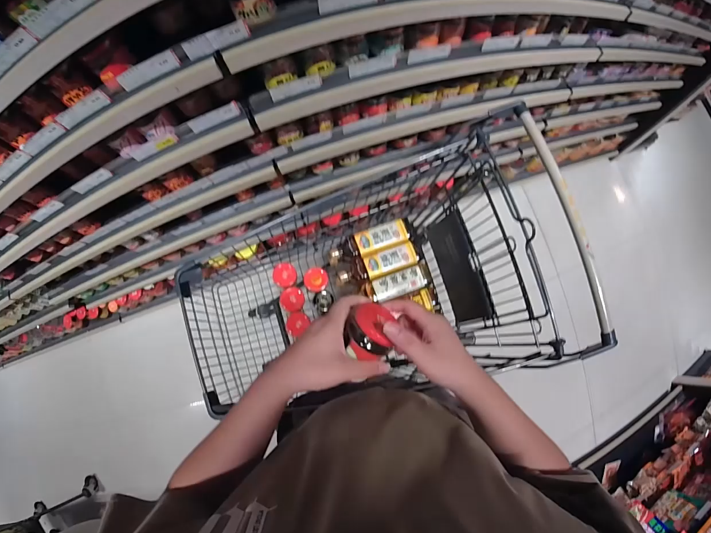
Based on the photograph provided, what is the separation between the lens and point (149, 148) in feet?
1.811

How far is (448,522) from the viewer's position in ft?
0.677

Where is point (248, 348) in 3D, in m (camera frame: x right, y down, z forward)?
(-0.307, 0.240, 0.976)

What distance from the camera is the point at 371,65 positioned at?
1.894 ft

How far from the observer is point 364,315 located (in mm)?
427

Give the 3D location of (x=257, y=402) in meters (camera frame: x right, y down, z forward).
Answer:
(-0.111, 0.158, 0.375)

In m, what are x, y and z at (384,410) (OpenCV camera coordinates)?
(0.038, 0.172, 0.399)

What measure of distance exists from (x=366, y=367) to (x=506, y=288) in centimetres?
41.0

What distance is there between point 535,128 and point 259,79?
21.01 inches

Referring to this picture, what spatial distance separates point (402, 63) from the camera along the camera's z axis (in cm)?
59.3

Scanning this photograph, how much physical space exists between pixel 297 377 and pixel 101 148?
0.538 m

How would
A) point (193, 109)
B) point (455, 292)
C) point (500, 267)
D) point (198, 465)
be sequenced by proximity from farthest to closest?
point (455, 292)
point (500, 267)
point (193, 109)
point (198, 465)

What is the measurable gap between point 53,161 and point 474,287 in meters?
0.896

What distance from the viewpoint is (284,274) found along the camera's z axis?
92.8 cm

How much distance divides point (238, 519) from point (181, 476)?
17.6 cm

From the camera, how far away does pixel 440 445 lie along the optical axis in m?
0.317

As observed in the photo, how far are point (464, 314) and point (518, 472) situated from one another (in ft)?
1.767

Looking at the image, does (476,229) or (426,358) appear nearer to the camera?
(426,358)

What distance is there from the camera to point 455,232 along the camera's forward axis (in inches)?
31.83

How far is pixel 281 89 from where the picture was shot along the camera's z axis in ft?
1.832

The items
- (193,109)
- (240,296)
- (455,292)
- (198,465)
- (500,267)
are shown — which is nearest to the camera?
(198,465)

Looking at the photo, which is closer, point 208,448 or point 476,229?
point 208,448
